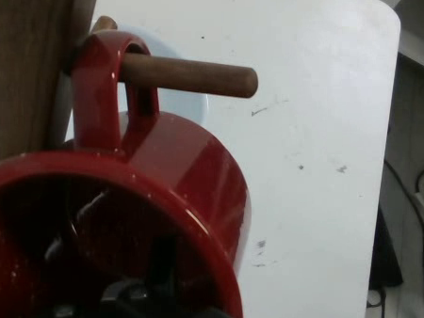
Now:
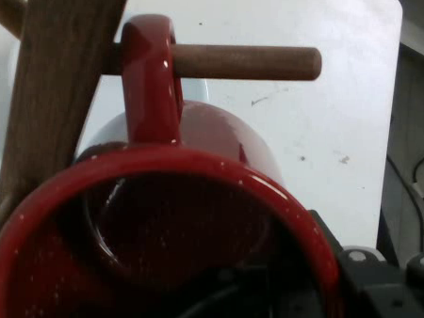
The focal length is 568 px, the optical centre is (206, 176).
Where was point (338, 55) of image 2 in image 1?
[337, 68]
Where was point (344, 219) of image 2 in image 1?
[340, 226]
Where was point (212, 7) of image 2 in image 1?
[215, 22]
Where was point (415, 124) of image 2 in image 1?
[418, 135]
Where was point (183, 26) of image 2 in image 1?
[186, 40]
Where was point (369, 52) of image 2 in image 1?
[367, 65]
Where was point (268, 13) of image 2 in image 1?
[268, 27]
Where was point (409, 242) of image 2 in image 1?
[411, 251]
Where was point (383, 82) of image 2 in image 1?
[381, 94]
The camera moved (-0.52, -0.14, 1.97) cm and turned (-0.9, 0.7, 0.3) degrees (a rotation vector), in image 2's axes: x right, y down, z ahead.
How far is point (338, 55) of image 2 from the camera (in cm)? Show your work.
Same point in image 1: (337, 68)
Lens distortion: small
With the camera's turn undone = (337, 68) rotated by (0.9, -0.7, -0.3) degrees = (330, 58)
Parallax in x = 330 - 338 = -8 px, too small to triangulate
Estimated depth ~ 62.1 cm
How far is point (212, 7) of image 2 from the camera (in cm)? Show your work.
Same point in image 1: (215, 22)
Lens distortion: small
With the camera's turn undone = (215, 22) rotated by (0.9, -0.7, -0.3) degrees = (207, 12)
Parallax in x = 207 - 212 = -5 px, too small to triangulate
Estimated depth ~ 58.4 cm
